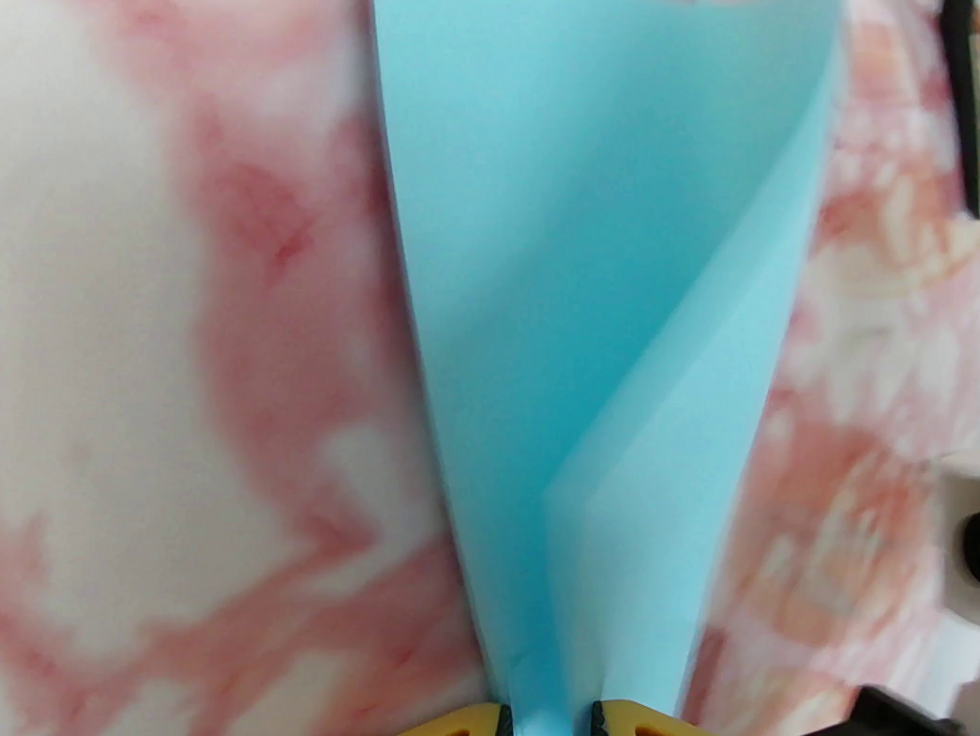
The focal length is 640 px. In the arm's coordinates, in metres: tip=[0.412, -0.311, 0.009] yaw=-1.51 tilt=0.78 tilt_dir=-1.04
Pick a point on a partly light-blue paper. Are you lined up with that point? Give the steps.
Partly light-blue paper: pixel (609, 154)
Going straight down, the gripper lands at: (506, 701)
Offset right in the image ~ 0.017 m
Offset up in the image ~ 0.084 m
Image right, in the arm's axes = (cos(yaw), sin(yaw)) = (cos(-1.51), sin(-1.51)) = (0.061, -0.998)
Image up, in the arm's axes = (-sin(yaw), cos(yaw)) = (0.998, 0.061)
Move = offset right * image right + offset up * image up = 0.017 * (0.061, -0.998) + 0.084 * (0.998, 0.061) = (0.085, -0.012) m
Target = tip + move = (0.412, -0.311) + (0.085, -0.012) = (0.497, -0.323) m
Length of the move = sqrt(0.085**2 + (-0.012)**2) = 0.086 m
Lined up (within 0.02 m)? 0.086 >= 0.02, so no
